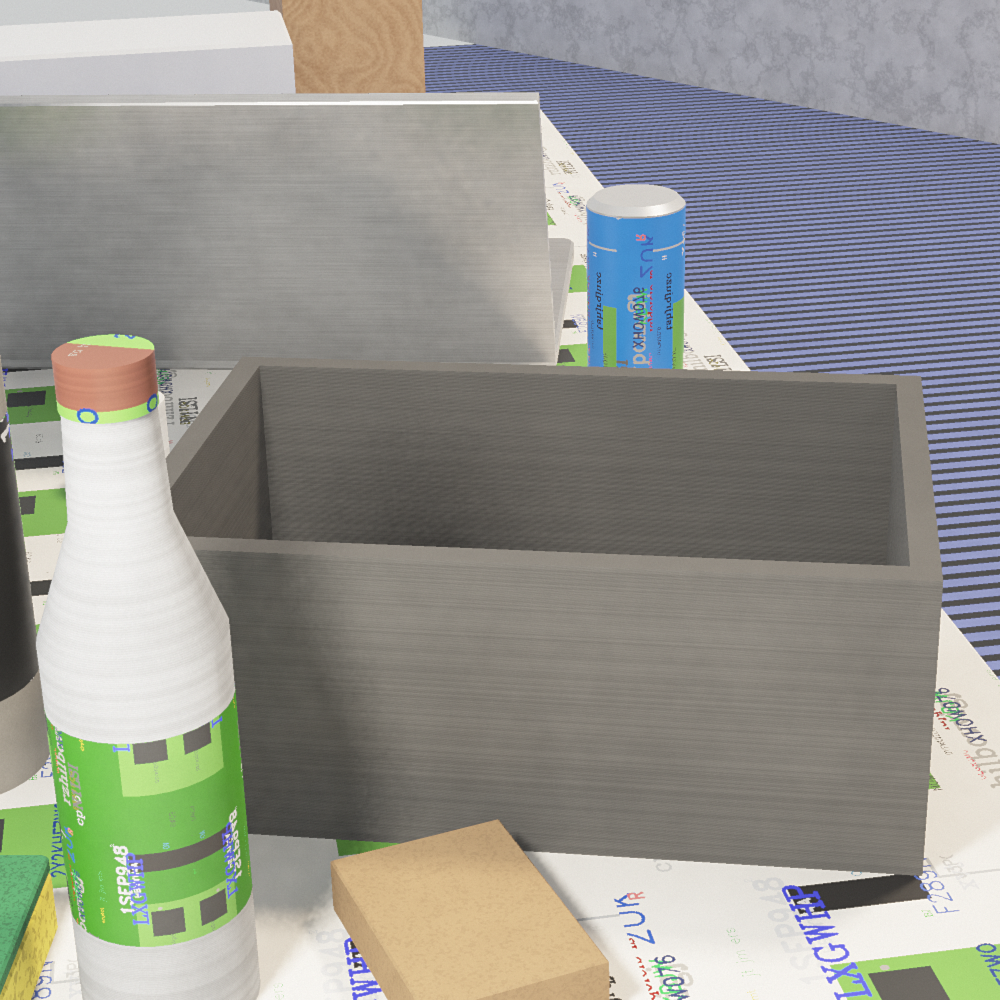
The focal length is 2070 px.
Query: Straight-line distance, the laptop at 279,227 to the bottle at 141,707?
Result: ~56.8 centimetres
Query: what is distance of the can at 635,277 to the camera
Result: 109.6 centimetres, roughly.
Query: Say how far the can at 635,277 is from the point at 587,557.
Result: I get 39.3 centimetres.
